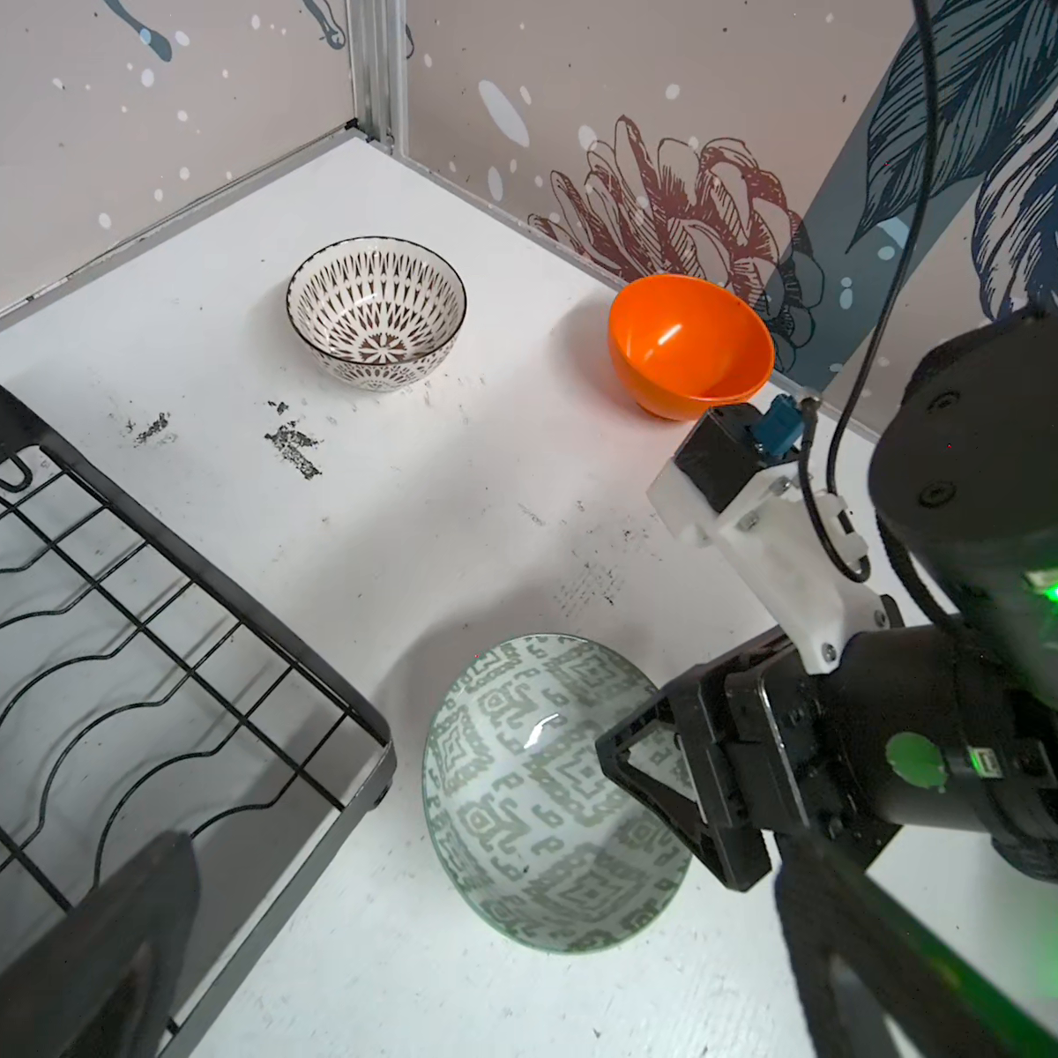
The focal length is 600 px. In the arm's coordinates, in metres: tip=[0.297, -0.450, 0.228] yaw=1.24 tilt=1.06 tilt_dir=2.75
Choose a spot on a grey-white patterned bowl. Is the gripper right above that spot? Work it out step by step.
Grey-white patterned bowl: at (536, 795)
Spot straight below the gripper: (432, 919)
Error right in the image ≈ 0.050 m
Error up in the image ≈ 0.048 m
Image right, in the arm's axes = (cos(yaw), sin(yaw)) = (cos(1.24), sin(1.24)) = (0.325, 0.946)
Image up, in the arm's axes = (-sin(yaw), cos(yaw)) = (-0.946, 0.325)
Move = error right · image right + error up · image up = 0.050 · (0.325, 0.946) + 0.048 · (-0.946, 0.325) = (-0.029, 0.063) m
Target = tip + move = (0.297, -0.450) + (-0.029, 0.063) = (0.268, -0.387) m
Length of the move = √((-0.029)² + 0.063²) = 0.069 m
Lined up (within 0.02 m)? 0.069 ≥ 0.02, so no
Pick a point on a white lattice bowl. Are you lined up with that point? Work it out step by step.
White lattice bowl: at (377, 310)
Spot straight below the gripper: (432, 919)
Error right in the image ≈ -0.052 m
Error up in the image ≈ 0.350 m
Image right, in the arm's axes = (cos(yaw), sin(yaw)) = (cos(1.24), sin(1.24)) = (0.325, 0.946)
Image up, in the arm's axes = (-sin(yaw), cos(yaw)) = (-0.946, 0.325)
Move = error right · image right + error up · image up = -0.052 · (0.325, 0.946) + 0.350 · (-0.946, 0.325) = (-0.348, 0.065) m
Target = tip + move = (0.297, -0.450) + (-0.348, 0.065) = (-0.051, -0.385) m
Length of the move = √((-0.348)² + 0.065²) = 0.354 m
Lined up (within 0.02 m)? 0.354 ≥ 0.02, so no
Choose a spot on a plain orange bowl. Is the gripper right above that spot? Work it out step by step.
Plain orange bowl: at (690, 350)
Spot straight below the gripper: (432, 919)
Error right in the image ≈ 0.177 m
Error up in the image ≈ 0.326 m
Image right, in the arm's axes = (cos(yaw), sin(yaw)) = (cos(1.24), sin(1.24)) = (0.325, 0.946)
Image up, in the arm's axes = (-sin(yaw), cos(yaw)) = (-0.946, 0.325)
Move = error right · image right + error up · image up = 0.177 · (0.325, 0.946) + 0.326 · (-0.946, 0.325) = (-0.251, 0.273) m
Target = tip + move = (0.297, -0.450) + (-0.251, 0.273) = (0.046, -0.177) m
Length of the move = √((-0.251)² + 0.273²) = 0.371 m
Lined up (within 0.02 m)? 0.371 ≥ 0.02, so no
